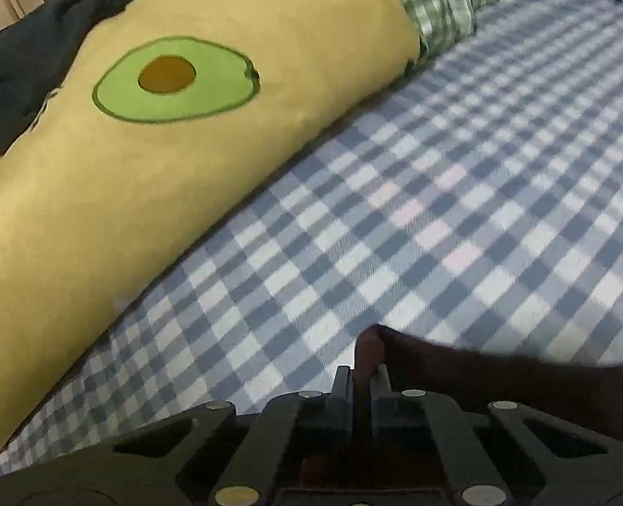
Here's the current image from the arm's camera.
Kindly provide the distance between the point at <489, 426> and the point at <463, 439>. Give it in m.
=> About 0.014m, straight-line.
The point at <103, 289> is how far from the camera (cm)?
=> Roughly 31.4cm.
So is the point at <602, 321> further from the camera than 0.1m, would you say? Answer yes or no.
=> Yes.
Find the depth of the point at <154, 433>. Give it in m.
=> It's about 0.077m away.
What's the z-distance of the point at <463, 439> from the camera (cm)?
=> About 7.0cm from the camera.
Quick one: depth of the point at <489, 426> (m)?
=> Close to 0.080m.
